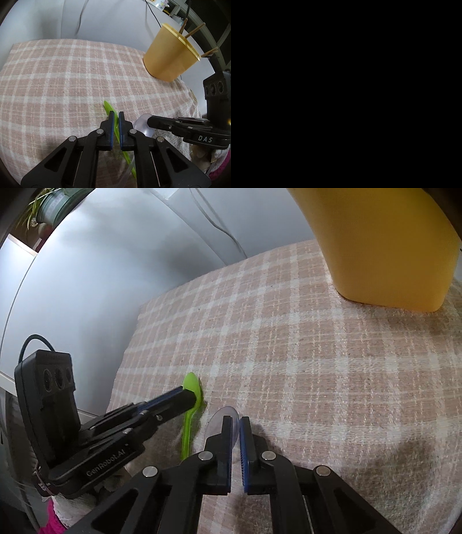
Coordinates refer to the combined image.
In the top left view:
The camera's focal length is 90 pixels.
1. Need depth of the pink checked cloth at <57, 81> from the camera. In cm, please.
Roughly 13.8cm.
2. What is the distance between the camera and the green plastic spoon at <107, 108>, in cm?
It's about 14.7cm away.
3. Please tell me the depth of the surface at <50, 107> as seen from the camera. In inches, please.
It's roughly 4.4in from the lens.
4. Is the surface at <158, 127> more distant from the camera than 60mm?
Yes.
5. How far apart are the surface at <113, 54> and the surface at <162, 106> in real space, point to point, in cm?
Close to 20.1cm.
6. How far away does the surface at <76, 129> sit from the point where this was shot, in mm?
113mm, roughly.
